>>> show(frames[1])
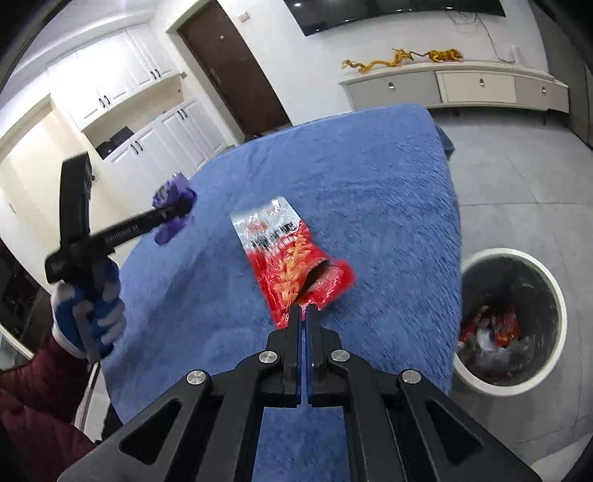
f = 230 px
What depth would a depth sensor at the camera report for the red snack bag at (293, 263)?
Roughly 16.7 cm.

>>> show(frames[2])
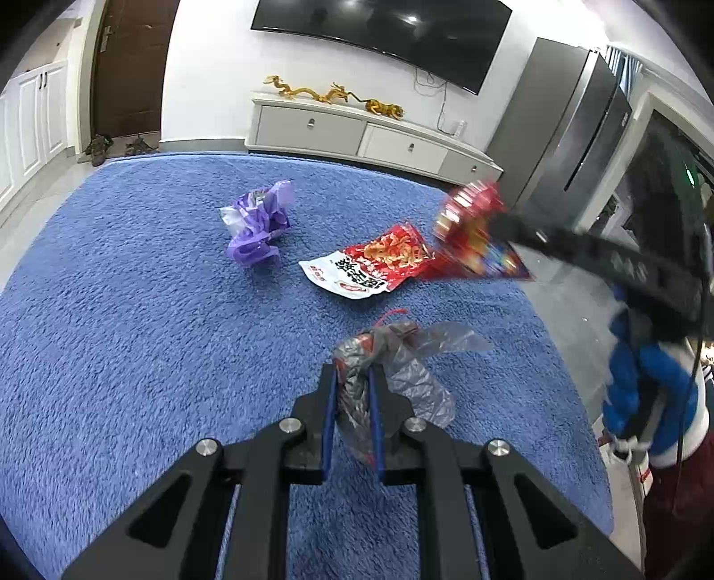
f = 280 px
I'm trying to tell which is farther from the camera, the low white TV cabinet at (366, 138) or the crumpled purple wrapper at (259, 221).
The low white TV cabinet.

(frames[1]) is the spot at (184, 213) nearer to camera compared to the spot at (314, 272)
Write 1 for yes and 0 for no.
0

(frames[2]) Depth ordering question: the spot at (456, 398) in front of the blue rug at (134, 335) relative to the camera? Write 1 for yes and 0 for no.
0

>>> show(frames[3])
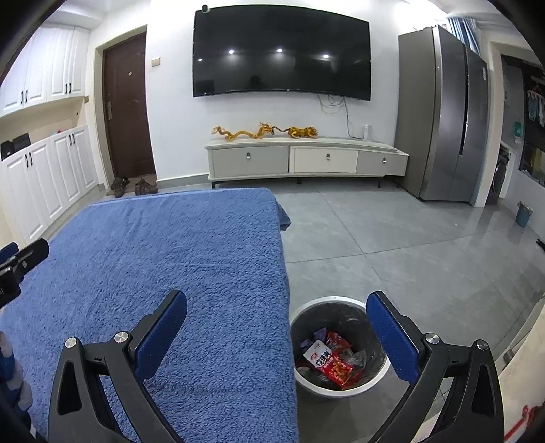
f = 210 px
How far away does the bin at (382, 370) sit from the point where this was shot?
Roughly 31.3 cm.

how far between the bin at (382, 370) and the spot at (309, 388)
Roughly 15.0 cm.

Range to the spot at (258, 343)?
Roughly 19.4 cm.

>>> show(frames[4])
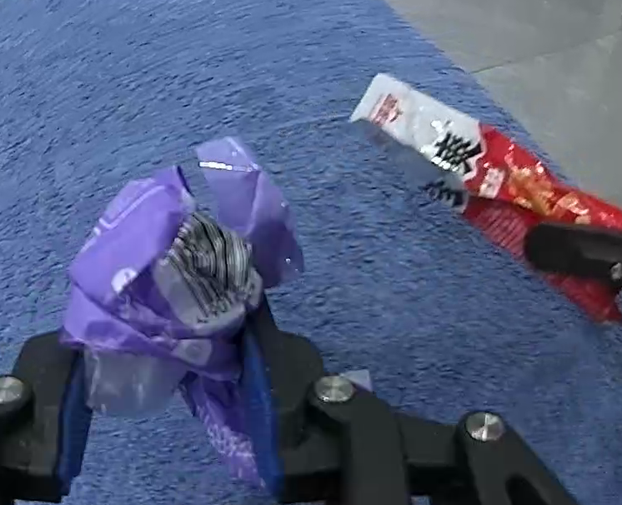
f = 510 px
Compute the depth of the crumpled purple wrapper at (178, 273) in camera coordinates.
Roughly 8.6 cm.

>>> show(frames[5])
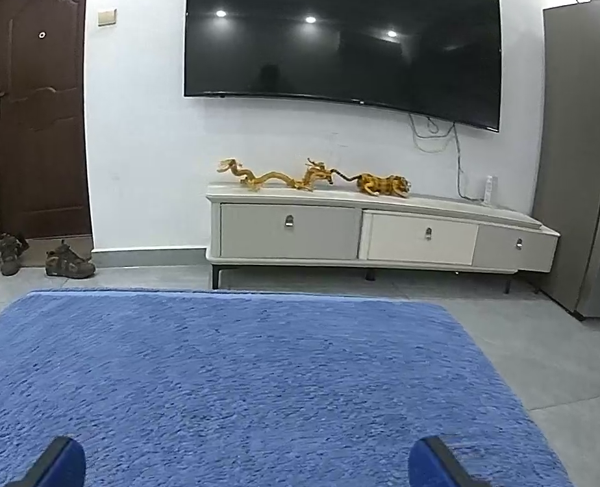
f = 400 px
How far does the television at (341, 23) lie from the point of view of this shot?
Roughly 161.5 cm.

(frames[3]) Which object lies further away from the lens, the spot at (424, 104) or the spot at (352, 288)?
The spot at (424, 104).

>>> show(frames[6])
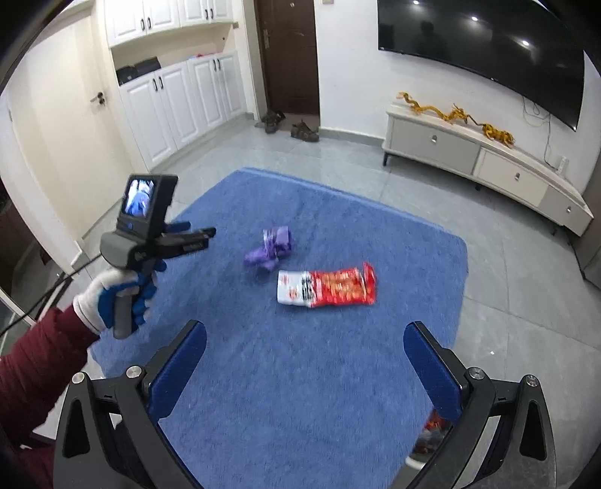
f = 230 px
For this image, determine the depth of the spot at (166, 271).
Roughly 38.9 cm.

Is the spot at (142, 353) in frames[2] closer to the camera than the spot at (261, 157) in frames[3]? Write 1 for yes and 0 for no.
1

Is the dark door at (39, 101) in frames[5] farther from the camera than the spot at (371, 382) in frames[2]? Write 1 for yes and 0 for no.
1

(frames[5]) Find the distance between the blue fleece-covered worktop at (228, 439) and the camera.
Roughly 26.6 cm.

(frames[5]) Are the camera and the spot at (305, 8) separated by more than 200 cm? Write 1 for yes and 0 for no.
0

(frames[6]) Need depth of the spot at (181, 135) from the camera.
Roughly 178.8 cm.

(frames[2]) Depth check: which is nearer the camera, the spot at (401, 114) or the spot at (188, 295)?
The spot at (188, 295).

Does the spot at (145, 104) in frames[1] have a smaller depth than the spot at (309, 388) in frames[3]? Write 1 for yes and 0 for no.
0

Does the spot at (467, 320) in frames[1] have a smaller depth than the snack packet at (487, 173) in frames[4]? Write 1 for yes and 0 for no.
0

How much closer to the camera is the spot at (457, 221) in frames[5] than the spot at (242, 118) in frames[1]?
75.2 cm.

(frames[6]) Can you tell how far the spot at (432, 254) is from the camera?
Roughly 37.9 cm.

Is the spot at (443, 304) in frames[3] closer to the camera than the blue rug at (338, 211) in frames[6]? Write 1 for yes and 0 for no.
0

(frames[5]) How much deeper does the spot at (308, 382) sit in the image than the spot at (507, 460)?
Roughly 8.8 cm.

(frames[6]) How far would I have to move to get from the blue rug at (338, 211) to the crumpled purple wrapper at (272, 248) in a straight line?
Roughly 16.9 cm.

